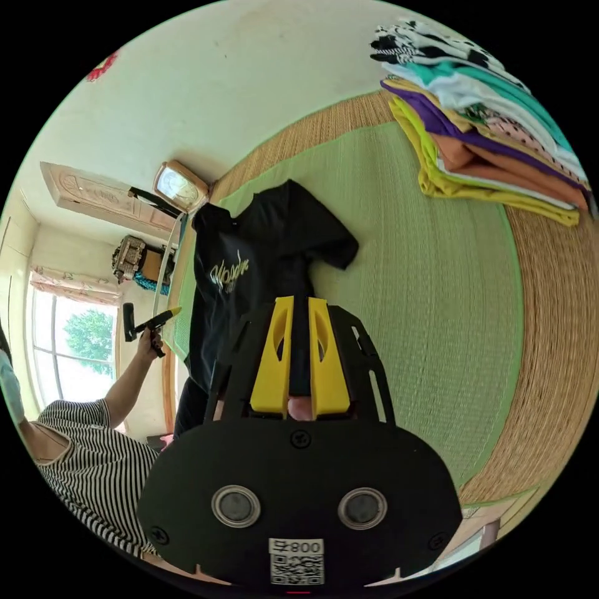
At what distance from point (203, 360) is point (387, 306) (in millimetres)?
511

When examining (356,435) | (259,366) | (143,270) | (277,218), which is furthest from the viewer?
(143,270)

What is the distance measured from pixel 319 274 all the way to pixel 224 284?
27.2 centimetres

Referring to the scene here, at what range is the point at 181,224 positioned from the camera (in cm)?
100.5

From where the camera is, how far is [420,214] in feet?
0.62

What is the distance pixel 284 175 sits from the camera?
15.37 inches

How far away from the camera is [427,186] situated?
17.0 centimetres

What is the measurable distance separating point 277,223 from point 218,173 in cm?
71.2

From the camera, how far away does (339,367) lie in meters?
0.07

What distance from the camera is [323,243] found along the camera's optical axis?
270 mm

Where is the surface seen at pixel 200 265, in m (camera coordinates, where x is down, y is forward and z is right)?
(-0.121, 0.480, -0.303)

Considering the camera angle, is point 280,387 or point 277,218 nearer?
point 280,387

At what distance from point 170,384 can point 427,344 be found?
344.7 centimetres

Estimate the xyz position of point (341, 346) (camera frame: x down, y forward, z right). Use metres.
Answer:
(0.020, 0.082, 0.020)

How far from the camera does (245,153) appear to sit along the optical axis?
1.909ft

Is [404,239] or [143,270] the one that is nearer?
[404,239]

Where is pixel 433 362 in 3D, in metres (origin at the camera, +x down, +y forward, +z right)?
(0.066, 0.160, 0.155)

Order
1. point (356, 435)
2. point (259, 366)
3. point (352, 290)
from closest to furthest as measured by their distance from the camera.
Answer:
point (356, 435) → point (259, 366) → point (352, 290)

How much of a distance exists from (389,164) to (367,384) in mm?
343

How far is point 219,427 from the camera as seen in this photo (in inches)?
1.79

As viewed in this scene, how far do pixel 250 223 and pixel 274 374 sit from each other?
44.8 cm

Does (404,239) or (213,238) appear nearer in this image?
(404,239)

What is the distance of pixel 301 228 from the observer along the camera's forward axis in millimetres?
310
